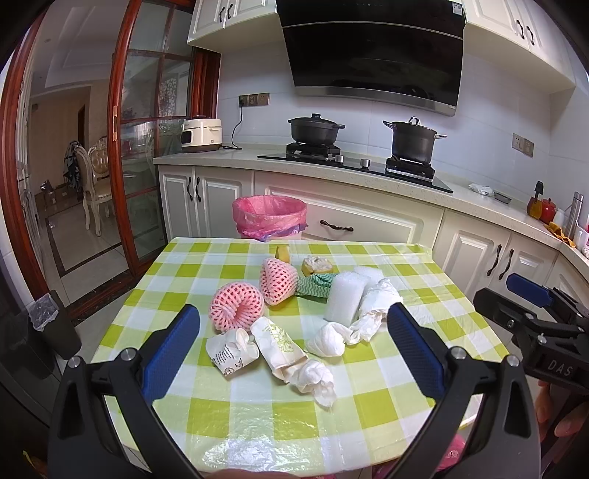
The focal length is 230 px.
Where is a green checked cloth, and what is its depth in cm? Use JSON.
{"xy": [248, 419], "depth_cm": 22.3}
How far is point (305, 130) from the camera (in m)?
0.93
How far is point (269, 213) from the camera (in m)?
0.89
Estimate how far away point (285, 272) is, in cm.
42.0
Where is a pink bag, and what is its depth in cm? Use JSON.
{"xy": [262, 217], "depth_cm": 66.0}
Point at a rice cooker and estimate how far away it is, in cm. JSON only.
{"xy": [201, 133], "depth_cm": 122.7}
